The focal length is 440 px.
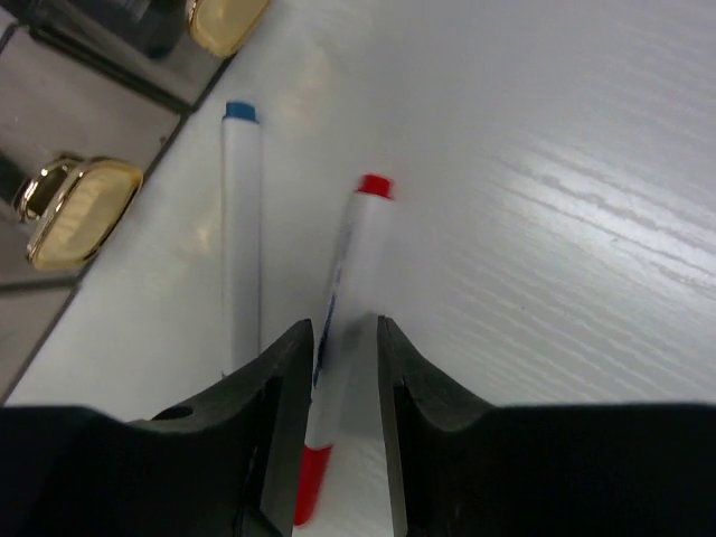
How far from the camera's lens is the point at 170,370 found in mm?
164

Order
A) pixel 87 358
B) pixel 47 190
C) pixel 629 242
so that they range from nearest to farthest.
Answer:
pixel 47 190
pixel 629 242
pixel 87 358

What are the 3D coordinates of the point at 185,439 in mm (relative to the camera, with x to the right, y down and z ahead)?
(-18, 18, 46)

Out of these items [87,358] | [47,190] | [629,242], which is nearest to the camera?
[47,190]

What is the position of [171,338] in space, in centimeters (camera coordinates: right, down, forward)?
(-7.0, 2.5, 16.3)

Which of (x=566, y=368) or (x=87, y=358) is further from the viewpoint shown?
(x=87, y=358)

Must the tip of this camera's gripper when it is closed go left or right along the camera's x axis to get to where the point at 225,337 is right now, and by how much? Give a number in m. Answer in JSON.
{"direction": "left", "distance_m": 0.043}

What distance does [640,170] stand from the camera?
0.137 metres

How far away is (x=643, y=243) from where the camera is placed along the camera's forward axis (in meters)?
0.138

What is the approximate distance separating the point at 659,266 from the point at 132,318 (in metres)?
0.182

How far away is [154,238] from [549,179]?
139 mm

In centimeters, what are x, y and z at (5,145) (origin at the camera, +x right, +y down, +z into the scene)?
(-9.1, -3.2, 11.2)

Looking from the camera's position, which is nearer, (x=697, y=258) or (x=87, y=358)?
(x=697, y=258)

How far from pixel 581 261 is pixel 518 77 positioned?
6.2 centimetres

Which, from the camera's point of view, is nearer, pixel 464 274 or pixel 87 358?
pixel 464 274

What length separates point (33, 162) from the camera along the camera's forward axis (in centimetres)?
11.7

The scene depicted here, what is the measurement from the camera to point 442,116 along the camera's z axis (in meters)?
0.145

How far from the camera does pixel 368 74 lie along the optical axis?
148mm

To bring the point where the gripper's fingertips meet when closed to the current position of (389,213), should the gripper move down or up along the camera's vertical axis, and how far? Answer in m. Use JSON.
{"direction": "up", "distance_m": 0.039}

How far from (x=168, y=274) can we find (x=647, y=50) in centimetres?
17.6

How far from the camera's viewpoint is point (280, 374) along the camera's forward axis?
9.7 centimetres

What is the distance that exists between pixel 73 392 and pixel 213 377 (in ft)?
0.194

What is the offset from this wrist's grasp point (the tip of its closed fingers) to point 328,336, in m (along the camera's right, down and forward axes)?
(-0.006, 0.002, 0.000)

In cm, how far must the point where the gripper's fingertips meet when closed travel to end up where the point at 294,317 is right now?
1.9

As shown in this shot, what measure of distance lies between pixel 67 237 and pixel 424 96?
117 mm

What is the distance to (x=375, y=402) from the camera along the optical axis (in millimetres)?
153

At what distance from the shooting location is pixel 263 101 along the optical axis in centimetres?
15.3
